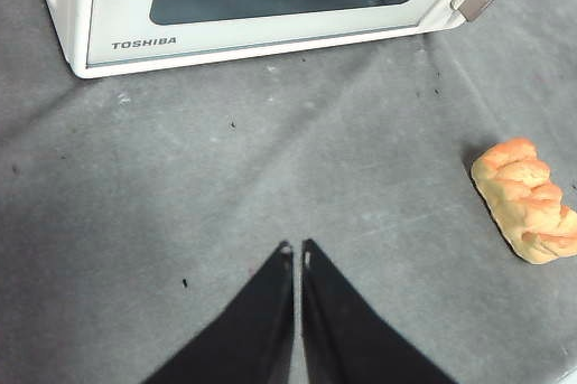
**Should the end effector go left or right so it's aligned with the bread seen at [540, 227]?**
Right.

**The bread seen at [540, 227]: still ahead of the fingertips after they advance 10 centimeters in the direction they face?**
Yes.

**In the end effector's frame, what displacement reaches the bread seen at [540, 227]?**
19.5 centimeters to the right, 14.4 centimeters down, 24.5 centimeters forward.

